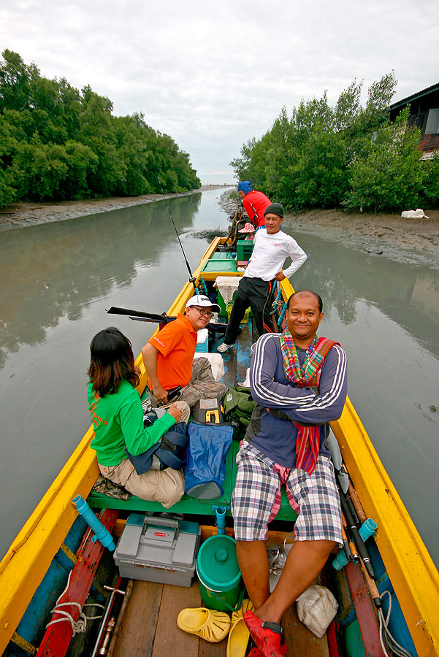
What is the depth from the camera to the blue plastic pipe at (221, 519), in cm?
180.6
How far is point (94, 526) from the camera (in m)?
1.720
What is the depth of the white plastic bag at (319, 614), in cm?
164.4
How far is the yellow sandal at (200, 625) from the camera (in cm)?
163.8
